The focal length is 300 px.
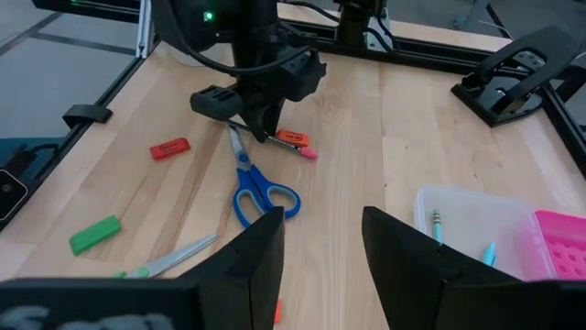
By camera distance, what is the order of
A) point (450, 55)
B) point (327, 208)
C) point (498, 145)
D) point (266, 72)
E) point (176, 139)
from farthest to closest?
point (450, 55) > point (498, 145) > point (176, 139) > point (327, 208) > point (266, 72)

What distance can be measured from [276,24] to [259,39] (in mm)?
29

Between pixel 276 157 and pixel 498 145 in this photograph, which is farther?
pixel 498 145

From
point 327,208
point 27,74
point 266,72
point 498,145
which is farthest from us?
point 27,74

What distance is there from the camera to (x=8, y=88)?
1669 mm

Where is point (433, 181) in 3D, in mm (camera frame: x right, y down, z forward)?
(191, 20, 404)

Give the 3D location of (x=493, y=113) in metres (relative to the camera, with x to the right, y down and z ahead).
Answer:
(0.326, -0.087, 0.479)

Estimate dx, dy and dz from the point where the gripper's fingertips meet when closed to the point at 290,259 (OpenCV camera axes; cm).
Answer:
(-1.4, 8.2, 21.1)

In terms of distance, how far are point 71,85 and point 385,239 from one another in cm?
217.5

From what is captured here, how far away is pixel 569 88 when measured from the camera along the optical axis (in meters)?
0.563

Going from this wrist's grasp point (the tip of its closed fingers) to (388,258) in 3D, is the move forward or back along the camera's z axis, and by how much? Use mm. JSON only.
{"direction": "back", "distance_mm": 27}

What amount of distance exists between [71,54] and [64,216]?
2139 mm

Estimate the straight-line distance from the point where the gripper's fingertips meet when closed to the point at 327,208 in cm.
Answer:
25.8

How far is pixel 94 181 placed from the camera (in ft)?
1.182

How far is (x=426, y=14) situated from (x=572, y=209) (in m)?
2.781

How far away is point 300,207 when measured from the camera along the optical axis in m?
0.362

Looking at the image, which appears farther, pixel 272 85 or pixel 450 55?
pixel 450 55

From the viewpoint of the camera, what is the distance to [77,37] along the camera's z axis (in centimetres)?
204.7

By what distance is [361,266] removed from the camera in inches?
12.68

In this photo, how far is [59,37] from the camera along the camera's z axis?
2031 millimetres

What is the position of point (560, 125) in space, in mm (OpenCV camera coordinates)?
(443, -69, 488)

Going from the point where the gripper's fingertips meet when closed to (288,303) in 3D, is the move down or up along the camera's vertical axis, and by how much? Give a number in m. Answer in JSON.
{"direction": "down", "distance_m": 0.117}

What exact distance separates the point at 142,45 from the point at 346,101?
378 mm

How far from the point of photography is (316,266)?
1.044 feet

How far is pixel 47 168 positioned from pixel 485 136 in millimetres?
625

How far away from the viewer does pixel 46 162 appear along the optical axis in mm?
367

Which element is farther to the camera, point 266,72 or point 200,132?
point 200,132
